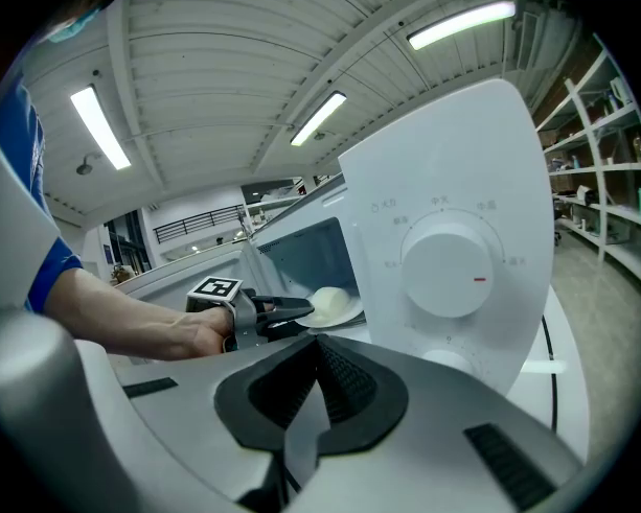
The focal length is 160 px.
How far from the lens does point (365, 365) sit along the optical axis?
0.217 ft

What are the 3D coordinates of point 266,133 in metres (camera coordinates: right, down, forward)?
(-0.915, -2.110, 2.212)

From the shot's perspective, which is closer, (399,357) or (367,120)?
(399,357)

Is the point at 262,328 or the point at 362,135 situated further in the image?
the point at 362,135

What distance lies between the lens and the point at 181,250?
3.126m

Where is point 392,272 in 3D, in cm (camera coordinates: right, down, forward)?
(4.2, 0.9, 8.7)

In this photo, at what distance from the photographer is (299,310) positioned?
23.9cm

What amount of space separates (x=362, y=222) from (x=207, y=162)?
342.2 centimetres

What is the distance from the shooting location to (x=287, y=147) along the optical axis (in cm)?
276.8

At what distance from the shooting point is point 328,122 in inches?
93.78

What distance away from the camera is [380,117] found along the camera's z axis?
2.515 metres

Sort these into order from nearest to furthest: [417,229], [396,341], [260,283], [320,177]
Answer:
[417,229] → [396,341] → [260,283] → [320,177]

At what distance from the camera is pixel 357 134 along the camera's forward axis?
3.029 metres

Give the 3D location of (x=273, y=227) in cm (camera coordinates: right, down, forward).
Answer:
(-7.9, -5.0, 25.8)

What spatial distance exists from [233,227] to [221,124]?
2490 millimetres

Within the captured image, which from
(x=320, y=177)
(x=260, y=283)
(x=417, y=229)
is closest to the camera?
(x=417, y=229)

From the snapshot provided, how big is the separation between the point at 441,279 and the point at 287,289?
1.315 ft

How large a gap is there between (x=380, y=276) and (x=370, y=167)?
0.208 feet

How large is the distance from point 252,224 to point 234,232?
1270 millimetres

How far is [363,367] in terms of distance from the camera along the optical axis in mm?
65

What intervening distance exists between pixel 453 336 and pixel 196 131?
285.3 cm

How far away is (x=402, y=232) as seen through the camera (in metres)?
0.075

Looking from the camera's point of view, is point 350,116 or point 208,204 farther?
point 208,204
